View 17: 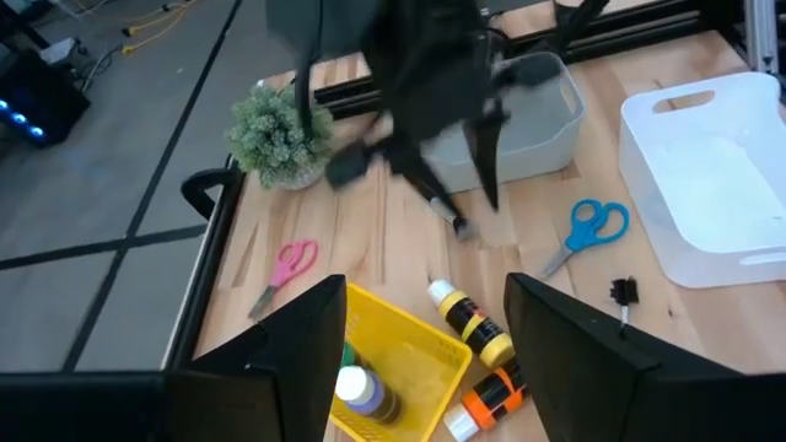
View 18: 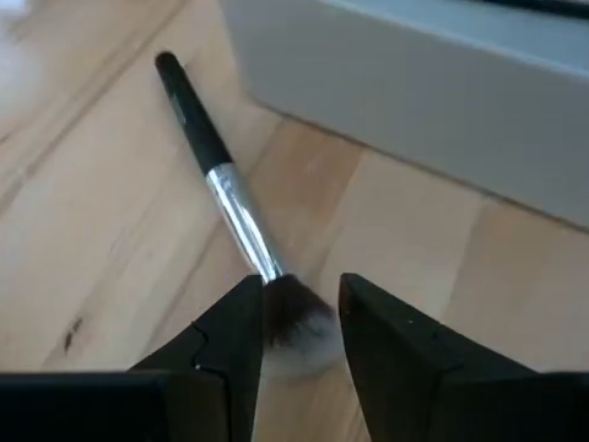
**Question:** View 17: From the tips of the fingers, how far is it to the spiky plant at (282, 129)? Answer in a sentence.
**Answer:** I'd put it at 17.5 inches.

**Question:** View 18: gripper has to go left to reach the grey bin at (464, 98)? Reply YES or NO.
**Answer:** NO

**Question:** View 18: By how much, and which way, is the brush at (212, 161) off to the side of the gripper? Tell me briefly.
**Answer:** Best guess: 1.2 inches left.

